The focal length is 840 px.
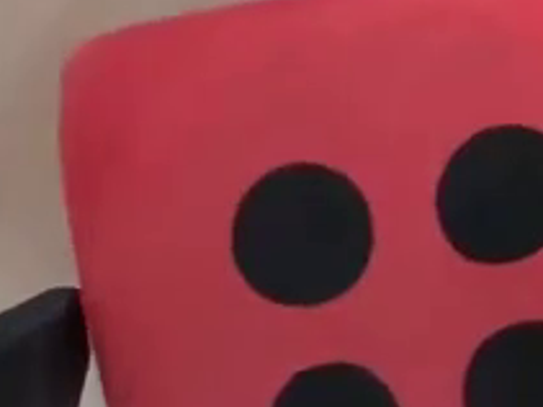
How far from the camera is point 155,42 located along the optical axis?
0.322ft

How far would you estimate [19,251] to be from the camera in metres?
0.18

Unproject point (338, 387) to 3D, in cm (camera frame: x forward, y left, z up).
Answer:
(10.3, -0.8, -2.3)

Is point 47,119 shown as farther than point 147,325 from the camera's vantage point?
Yes

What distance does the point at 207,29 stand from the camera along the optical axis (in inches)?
3.85

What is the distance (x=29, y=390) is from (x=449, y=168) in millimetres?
54

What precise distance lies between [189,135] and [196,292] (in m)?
0.02

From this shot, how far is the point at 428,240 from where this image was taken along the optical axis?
10.1cm

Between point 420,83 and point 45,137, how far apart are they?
3.88 inches

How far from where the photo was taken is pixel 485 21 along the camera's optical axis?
98 millimetres

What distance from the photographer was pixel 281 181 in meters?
0.10

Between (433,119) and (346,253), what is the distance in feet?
0.06

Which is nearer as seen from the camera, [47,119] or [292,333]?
[292,333]

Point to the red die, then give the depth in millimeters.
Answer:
(384, 318), 102 millimeters

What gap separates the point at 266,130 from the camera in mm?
98

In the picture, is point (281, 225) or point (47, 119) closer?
point (281, 225)

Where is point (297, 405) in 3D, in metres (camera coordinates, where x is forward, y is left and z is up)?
(0.103, -0.003, -0.025)

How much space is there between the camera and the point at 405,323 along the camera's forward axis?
103mm
